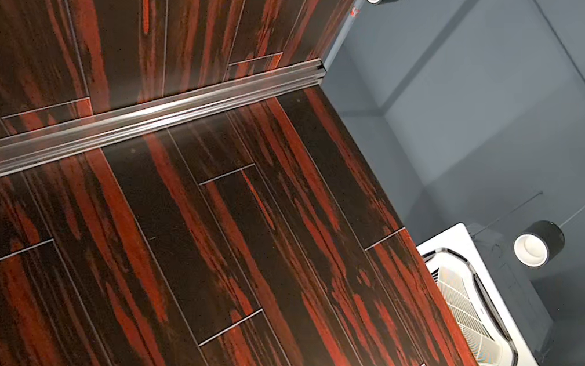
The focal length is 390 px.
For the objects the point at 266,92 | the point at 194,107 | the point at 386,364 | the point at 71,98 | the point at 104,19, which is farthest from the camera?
the point at 266,92

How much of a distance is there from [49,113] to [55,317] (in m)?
0.268

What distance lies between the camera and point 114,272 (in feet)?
1.920

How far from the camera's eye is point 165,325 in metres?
0.572

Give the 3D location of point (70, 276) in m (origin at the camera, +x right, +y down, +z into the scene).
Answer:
(-0.316, 0.129, 0.566)

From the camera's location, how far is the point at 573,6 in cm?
213.2

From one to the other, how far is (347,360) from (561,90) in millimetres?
2293

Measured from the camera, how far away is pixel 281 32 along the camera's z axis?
0.711 meters

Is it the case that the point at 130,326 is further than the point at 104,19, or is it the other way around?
the point at 130,326

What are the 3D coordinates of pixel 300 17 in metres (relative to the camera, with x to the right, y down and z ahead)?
(0.017, -0.248, 0.702)

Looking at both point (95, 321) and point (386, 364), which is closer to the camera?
point (95, 321)

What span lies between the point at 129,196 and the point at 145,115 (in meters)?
0.131

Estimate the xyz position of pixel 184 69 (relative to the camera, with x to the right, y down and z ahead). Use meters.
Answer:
(-0.167, -0.159, 0.666)

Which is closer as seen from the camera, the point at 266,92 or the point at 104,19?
the point at 104,19

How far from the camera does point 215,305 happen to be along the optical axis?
0.604 meters

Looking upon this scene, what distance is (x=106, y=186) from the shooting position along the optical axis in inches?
25.18

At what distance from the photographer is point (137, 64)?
604mm

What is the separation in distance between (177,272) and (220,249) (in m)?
0.076

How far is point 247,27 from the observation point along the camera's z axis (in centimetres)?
65.3

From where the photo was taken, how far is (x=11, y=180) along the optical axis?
1.983 ft

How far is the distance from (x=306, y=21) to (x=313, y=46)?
3.33 inches

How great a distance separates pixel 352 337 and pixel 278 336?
13.5 cm

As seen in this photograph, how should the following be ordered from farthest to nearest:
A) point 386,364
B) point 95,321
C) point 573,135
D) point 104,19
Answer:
point 573,135, point 386,364, point 95,321, point 104,19
